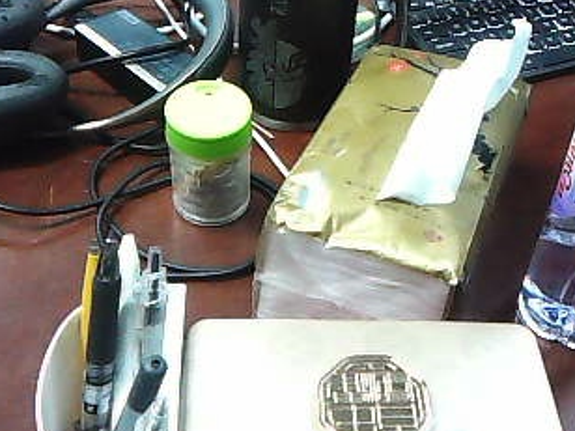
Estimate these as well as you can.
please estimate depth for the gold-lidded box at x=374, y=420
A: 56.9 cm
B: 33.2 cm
B
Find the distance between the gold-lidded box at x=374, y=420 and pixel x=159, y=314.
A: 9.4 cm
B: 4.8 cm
A
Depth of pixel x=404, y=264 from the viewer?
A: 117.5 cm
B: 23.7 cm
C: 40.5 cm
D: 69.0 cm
C
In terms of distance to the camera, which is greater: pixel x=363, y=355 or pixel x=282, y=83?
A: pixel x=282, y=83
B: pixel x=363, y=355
A
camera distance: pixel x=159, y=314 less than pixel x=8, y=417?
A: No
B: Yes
B
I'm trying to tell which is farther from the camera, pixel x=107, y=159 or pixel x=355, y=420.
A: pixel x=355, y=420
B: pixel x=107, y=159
B
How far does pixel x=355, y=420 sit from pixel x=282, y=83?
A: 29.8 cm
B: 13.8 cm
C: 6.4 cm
A
